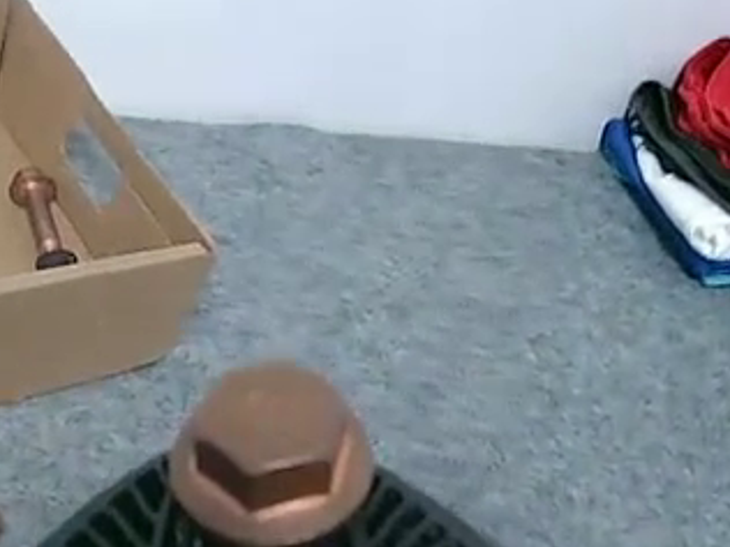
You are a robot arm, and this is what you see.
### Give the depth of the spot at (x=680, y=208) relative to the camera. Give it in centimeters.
67.2 cm

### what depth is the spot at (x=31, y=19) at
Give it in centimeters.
48.0 cm

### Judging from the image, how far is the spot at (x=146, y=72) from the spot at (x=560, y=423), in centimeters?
28.5 cm

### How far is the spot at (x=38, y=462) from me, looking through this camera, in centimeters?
38.2 cm

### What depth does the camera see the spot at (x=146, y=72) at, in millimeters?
561 mm

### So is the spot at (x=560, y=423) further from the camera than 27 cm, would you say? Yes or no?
yes

